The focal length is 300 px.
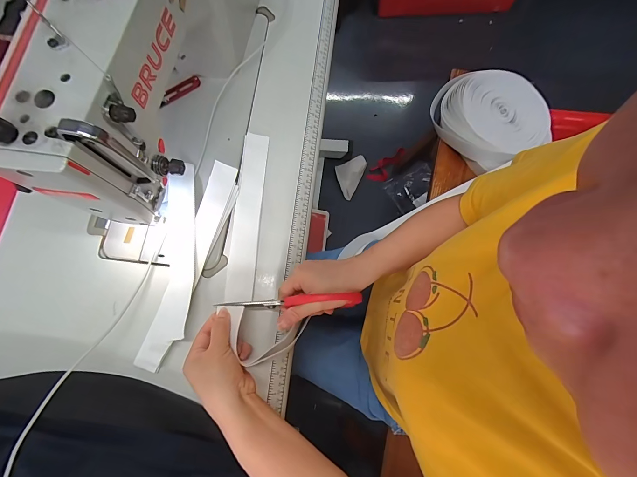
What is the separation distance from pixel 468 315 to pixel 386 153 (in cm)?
122.1

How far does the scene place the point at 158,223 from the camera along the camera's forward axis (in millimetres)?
447

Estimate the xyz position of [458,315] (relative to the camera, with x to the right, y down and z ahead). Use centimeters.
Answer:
(12.9, 7.1, 27.6)

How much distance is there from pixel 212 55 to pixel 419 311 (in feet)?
1.558

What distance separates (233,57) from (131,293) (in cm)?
39.2

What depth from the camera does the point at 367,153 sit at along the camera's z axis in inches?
53.62

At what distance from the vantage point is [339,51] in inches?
54.74

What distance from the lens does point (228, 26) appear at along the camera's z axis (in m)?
0.434

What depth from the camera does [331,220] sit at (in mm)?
1174

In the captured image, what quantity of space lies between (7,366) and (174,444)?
0.891 ft

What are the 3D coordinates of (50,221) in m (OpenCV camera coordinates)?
(-0.401, -0.026, 0.448)

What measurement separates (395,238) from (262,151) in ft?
0.802

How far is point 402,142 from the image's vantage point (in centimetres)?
135.2

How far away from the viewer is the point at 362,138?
51.71 inches

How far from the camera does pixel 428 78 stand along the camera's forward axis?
1.400 m

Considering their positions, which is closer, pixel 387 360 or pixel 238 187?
pixel 387 360

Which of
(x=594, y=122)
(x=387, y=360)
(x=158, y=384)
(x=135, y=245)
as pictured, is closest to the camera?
(x=387, y=360)

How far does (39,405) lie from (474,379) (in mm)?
471

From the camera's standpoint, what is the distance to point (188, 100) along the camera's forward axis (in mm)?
490

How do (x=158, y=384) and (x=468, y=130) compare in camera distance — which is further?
(x=468, y=130)

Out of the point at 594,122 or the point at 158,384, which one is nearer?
the point at 158,384

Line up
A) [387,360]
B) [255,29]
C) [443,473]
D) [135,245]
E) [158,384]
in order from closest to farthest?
1. [443,473]
2. [387,360]
3. [158,384]
4. [135,245]
5. [255,29]

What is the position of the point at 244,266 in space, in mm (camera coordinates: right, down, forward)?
(-109, 41, 438)
